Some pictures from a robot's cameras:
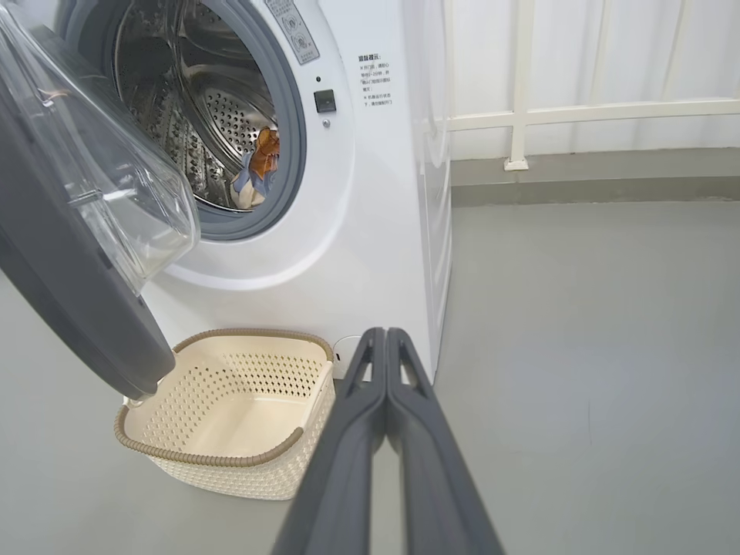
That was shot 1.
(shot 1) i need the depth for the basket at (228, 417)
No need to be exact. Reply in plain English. 64 cm from the camera.
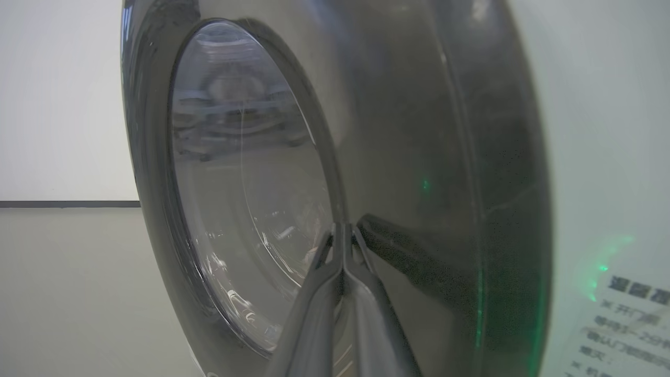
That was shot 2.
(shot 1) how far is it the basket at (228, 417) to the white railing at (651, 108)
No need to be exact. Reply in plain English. Just about 128 cm.
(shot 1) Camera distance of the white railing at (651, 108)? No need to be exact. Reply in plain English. Approximately 100 cm.
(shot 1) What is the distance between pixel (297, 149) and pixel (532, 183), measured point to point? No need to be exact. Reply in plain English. It's about 89 cm.
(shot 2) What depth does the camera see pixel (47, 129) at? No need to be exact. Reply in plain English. It's about 92 cm away.
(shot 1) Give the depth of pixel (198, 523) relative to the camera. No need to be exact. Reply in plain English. Maybe 50 cm.
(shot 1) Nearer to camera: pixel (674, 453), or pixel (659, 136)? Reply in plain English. That's pixel (674, 453).
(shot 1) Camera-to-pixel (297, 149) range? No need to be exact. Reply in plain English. Somewhere near 43 cm.
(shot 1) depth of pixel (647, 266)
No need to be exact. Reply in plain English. About 81 cm from the camera.
